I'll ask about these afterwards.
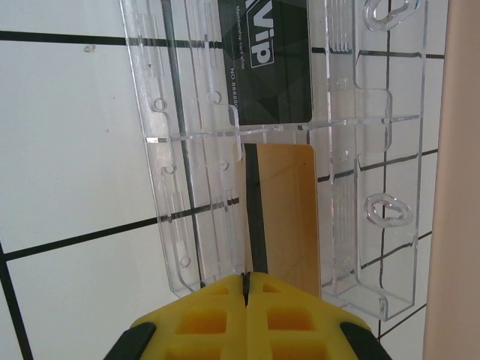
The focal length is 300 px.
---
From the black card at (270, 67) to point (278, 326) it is 10.8 cm.
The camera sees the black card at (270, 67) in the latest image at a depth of 13.5 cm.
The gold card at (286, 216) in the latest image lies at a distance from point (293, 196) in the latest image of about 1.2 cm.
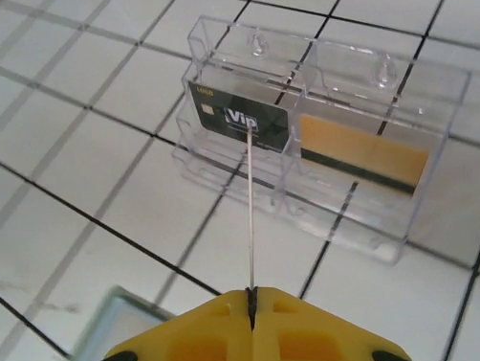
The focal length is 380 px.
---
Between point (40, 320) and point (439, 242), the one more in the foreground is point (439, 242).
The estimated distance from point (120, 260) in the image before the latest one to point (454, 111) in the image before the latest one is 37.2 cm.
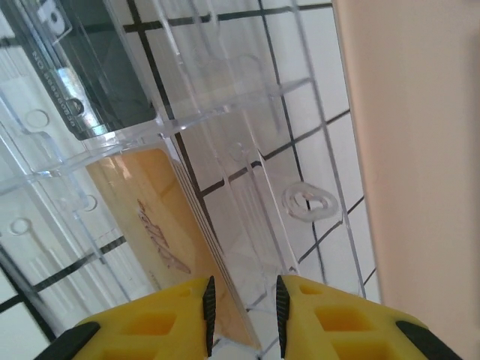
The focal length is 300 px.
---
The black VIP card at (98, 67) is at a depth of 8.7 cm.
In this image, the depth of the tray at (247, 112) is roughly 20.8 cm.
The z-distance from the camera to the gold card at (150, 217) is 10.9 cm.
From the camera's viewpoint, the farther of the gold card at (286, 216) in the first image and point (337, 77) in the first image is point (337, 77) in the first image.
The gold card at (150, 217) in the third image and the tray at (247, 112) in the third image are 12.3 cm apart.
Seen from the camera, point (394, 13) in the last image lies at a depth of 26.9 cm.
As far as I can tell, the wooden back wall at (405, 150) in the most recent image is 31.3 cm from the camera.
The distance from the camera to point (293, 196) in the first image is 14.2 cm.
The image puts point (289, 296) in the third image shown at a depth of 7.6 cm.
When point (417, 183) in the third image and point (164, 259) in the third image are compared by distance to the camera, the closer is point (164, 259) in the third image.
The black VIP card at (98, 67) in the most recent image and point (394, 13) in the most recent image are 28.6 cm apart.
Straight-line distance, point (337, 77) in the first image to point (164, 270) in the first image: 19.3 cm.
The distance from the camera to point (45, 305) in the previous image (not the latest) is 32.8 cm.
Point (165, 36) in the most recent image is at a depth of 16.5 cm.
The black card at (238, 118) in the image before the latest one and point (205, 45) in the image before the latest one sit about 16.2 cm from each other.
